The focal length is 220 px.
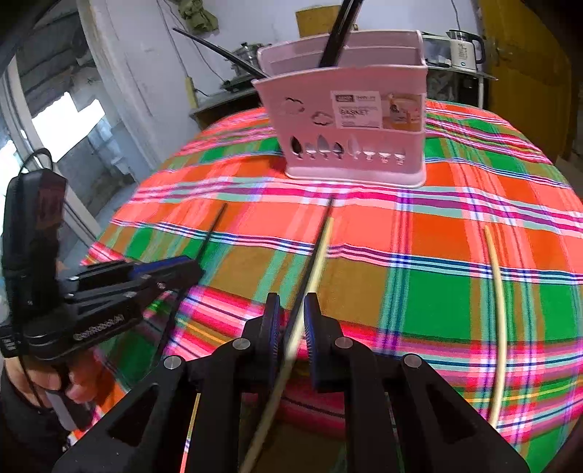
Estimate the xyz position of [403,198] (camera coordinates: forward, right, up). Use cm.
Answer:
(16.8, 9.5, 3.8)

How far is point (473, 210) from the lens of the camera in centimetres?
13.7

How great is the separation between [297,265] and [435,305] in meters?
0.096

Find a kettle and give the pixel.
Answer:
(465, 50)

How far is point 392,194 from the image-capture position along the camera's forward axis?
17.4cm

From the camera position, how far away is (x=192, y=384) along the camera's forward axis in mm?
61

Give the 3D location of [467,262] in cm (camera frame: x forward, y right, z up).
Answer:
(11.5, 11.9, -1.2)

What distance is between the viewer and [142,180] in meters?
1.720

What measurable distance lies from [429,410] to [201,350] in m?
0.136

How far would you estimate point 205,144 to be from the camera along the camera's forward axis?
0.396 meters

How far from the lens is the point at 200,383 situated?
0.063m

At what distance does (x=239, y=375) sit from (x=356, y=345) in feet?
0.146

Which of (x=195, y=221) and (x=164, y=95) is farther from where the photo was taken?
(x=164, y=95)

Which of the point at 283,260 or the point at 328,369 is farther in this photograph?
the point at 283,260

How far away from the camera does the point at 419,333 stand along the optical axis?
0.101m

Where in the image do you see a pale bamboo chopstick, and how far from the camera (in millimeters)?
(324,250), 155 millimeters

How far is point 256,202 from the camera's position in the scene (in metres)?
0.215

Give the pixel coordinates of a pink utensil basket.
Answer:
(349, 120)

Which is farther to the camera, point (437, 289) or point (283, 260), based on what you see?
point (283, 260)

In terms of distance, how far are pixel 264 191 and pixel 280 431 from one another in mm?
205
